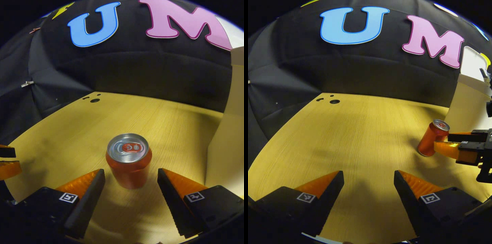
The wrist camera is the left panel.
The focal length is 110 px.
> Depth to the can at (129,163), please. Measure in millimeters.
approximately 120 mm
> Depth to the desk at (74,135), please. Measure in millimeters.
approximately 357 mm
> Depth to the point at (163,161), please. Measure in millimeters.
approximately 225 mm
> Depth to the point at (106,66), please. Measure in millimeters.
approximately 473 mm
> Depth to the point at (221,147), please. Measure in millimeters.
approximately 136 mm
> Depth to the point at (144,113), please. Measure in millimeters.
approximately 417 mm
> Tell me how far it is between the point at (137,194) and the desk at (74,135). Measure in millimeters.
approximately 292 mm
> Give me the range from the camera to the point at (86,162). Measure in millimeters.
approximately 259 mm
